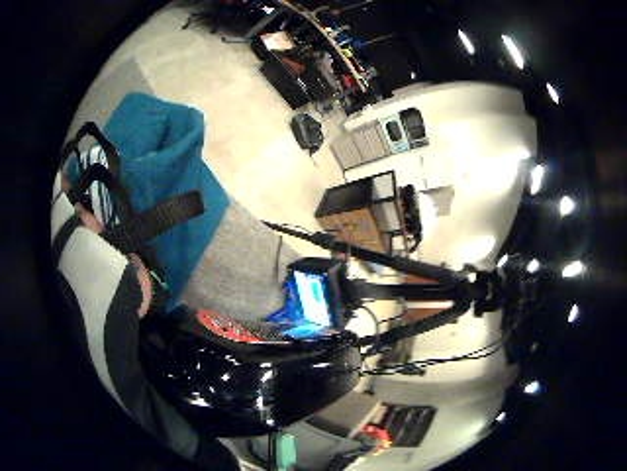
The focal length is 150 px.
> How far do you reckon the surface at (236, 140) is from the surface at (300, 293)? (Unit: millimetres) A rough figure will do. Return JSON.
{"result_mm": 975}
> Camera distance of the surface at (287, 128)? (Unit: millimetres) A rough figure will do. Return JSON.
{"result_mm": 1158}
> The surface at (236, 108) closer than 600 mm to the lens? Return JSON.
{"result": false}
> quick q: the surface at (236, 140) farther from cam than the surface at (310, 281)? Return JSON.
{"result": true}
